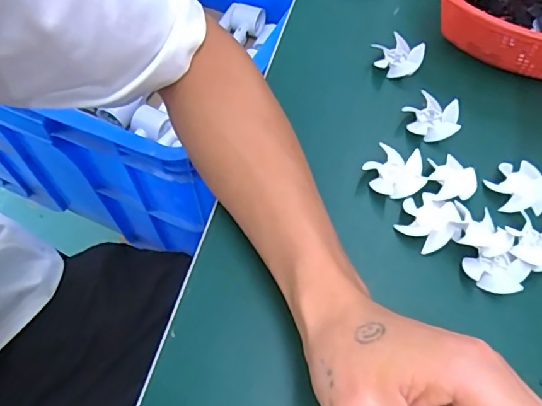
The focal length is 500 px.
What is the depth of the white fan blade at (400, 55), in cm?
41.1
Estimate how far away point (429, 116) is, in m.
0.370
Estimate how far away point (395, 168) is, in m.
0.346
